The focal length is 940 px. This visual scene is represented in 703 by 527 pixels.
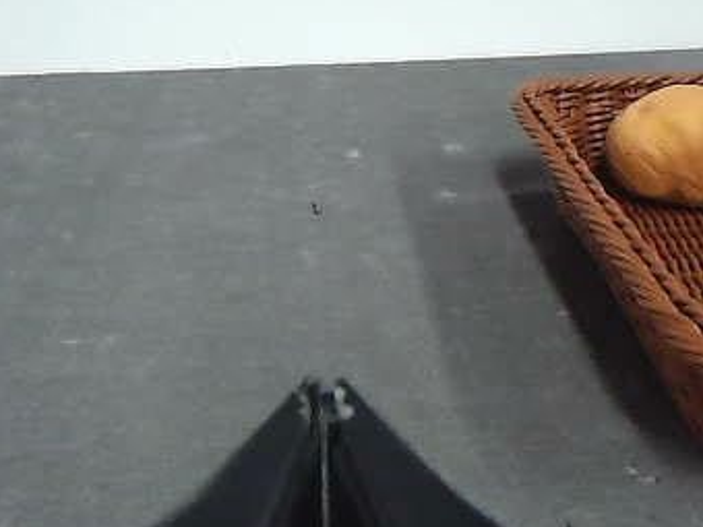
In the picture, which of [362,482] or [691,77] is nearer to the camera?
[362,482]

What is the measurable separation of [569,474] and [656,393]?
0.205 ft

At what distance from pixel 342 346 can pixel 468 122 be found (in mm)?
284

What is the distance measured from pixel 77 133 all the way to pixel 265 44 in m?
0.189

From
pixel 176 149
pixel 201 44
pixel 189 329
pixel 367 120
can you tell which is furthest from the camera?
pixel 201 44

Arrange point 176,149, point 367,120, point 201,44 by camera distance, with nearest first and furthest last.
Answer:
point 176,149, point 367,120, point 201,44

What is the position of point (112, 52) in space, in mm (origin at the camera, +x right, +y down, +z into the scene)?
(-191, -169, 740)

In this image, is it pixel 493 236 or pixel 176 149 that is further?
pixel 176 149

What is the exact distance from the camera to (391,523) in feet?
0.297

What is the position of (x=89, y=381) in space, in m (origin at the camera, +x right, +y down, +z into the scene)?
(-0.106, 0.048, 0.381)

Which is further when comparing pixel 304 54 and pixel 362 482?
pixel 304 54

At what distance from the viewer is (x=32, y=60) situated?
73.5 centimetres

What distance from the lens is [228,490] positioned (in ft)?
0.320

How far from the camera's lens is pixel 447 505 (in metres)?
0.095

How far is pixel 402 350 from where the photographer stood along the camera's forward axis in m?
0.402

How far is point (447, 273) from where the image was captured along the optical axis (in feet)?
1.505

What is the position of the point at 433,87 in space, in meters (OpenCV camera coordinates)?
(0.062, -0.134, 0.711)

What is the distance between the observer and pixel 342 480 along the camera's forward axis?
10.4 cm

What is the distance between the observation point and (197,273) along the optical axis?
1.503 ft

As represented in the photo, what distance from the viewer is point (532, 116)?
476 millimetres

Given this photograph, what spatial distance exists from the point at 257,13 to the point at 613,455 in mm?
506

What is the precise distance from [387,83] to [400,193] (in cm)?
20.1

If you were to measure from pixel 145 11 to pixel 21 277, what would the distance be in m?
0.343
